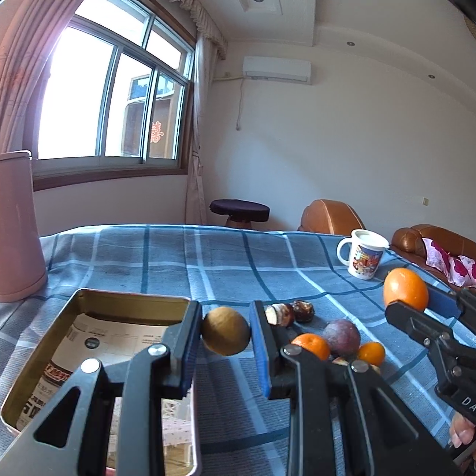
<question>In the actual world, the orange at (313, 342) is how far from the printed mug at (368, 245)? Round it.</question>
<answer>13 inches</answer>
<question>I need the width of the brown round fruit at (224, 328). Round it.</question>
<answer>1 inch</answer>
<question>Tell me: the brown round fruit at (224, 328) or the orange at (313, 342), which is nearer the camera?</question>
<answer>the brown round fruit</answer>
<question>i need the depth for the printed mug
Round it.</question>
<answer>17 inches</answer>
